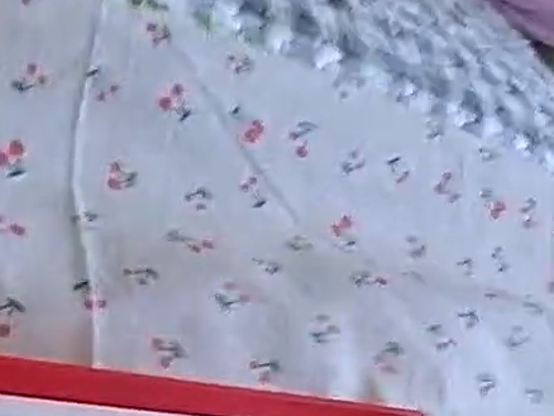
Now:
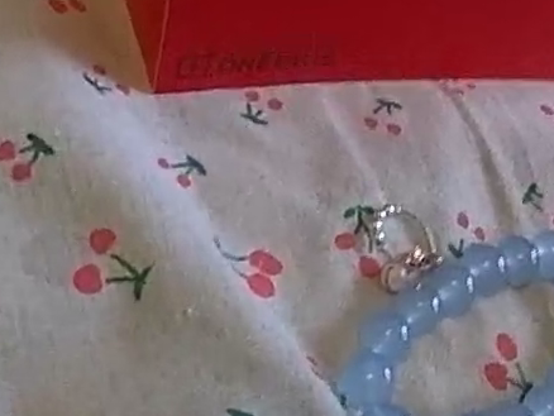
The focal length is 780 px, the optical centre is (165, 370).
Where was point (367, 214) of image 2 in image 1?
out of view
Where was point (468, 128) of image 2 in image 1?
out of view
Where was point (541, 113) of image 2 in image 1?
out of view
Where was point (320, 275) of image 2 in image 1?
out of view
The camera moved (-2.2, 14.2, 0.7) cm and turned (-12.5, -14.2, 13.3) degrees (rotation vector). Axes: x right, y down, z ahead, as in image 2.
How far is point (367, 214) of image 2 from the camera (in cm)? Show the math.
Same point in image 1: out of view, so can't triangulate
Depth by eye ≈ 17.6 cm
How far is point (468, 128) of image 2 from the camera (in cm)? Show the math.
Same point in image 1: out of view, so can't triangulate
Depth by eye ≈ 19.0 cm
